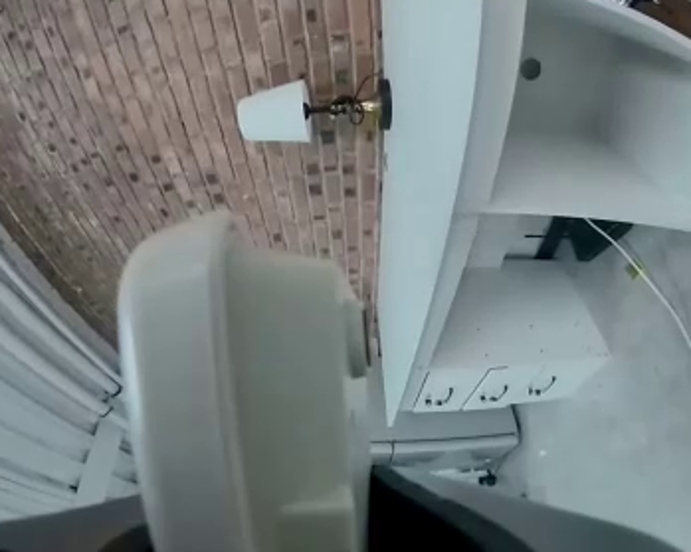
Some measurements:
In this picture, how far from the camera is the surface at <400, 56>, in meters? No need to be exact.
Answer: 0.55 meters
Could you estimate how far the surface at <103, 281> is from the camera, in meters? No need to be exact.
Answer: 1.24 meters
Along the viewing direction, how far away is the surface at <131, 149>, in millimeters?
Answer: 848 millimeters
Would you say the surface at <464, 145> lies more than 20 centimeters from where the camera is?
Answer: yes
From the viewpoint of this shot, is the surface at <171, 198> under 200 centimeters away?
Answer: yes
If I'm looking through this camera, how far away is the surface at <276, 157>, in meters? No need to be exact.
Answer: 0.93 meters
